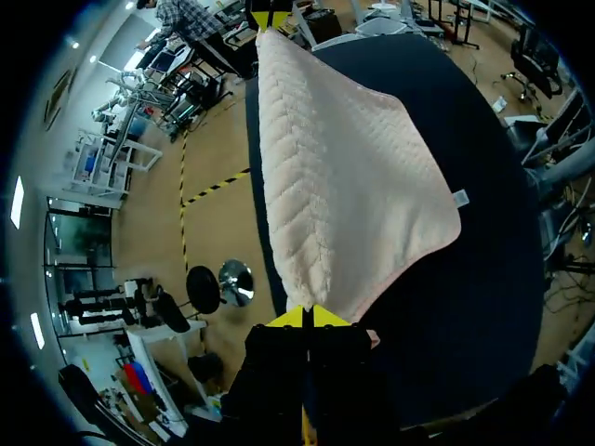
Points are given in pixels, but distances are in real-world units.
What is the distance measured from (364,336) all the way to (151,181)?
287.7 cm

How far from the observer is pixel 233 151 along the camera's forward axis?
4.679 ft

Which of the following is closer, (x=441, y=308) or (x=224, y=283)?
(x=441, y=308)

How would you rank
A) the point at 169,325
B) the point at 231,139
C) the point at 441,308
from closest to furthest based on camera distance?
the point at 441,308 < the point at 169,325 < the point at 231,139

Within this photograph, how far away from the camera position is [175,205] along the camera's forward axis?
5.456 ft

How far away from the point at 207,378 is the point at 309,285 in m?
1.721

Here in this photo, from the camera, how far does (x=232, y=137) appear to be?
1453mm

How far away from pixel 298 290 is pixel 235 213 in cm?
133.7

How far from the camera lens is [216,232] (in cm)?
140.5

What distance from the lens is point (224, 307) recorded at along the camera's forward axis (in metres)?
1.316

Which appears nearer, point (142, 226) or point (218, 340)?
point (218, 340)

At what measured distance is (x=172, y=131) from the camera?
1.821m

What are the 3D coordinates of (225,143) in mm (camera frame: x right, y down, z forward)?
(-683, -745, 1478)

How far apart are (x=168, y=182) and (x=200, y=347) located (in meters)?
1.742

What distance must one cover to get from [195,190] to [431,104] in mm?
1782

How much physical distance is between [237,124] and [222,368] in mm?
2107

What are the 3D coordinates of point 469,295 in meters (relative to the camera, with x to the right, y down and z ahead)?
(0.320, 0.128, 0.269)

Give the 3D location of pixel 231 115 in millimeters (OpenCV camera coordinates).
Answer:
(-684, -1060, 1507)

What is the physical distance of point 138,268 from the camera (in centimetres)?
192.3

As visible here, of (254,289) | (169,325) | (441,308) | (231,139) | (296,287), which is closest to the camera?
(296,287)

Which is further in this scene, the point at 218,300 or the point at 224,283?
the point at 224,283

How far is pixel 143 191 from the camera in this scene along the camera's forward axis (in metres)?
2.027

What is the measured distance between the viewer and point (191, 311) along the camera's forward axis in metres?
1.468
